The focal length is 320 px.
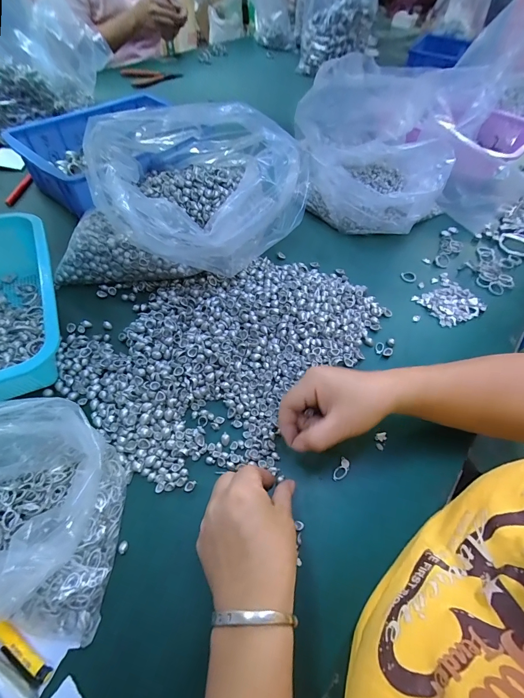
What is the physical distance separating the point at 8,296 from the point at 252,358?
33.6 centimetres

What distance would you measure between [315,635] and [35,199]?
2.420 ft

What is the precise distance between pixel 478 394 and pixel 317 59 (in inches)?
45.38

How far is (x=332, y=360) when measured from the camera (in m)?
0.397

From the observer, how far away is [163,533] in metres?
0.286

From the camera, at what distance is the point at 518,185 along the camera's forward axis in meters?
0.560

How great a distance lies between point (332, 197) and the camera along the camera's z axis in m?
0.527

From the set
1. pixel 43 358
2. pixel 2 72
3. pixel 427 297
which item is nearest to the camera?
pixel 43 358

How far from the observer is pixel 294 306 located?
0.424 meters

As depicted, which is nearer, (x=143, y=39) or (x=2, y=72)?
(x=2, y=72)

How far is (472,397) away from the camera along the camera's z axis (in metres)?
0.294

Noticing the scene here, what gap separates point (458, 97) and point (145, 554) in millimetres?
843

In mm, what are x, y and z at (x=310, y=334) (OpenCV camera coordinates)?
(61, -18, 404)

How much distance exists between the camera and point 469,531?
0.209m

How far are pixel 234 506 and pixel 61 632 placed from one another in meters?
0.160

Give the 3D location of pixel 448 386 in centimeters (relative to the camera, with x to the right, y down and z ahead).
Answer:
(17.1, 3.4, 29.5)

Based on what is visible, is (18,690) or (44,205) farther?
(44,205)

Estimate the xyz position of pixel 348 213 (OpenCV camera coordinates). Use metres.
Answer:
(0.142, -0.223, 0.529)

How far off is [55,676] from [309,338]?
365 millimetres

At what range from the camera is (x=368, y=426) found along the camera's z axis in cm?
28.8

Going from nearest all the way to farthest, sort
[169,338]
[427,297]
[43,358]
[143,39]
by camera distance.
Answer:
[43,358] → [169,338] → [427,297] → [143,39]

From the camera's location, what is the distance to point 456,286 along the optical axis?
48.0 cm
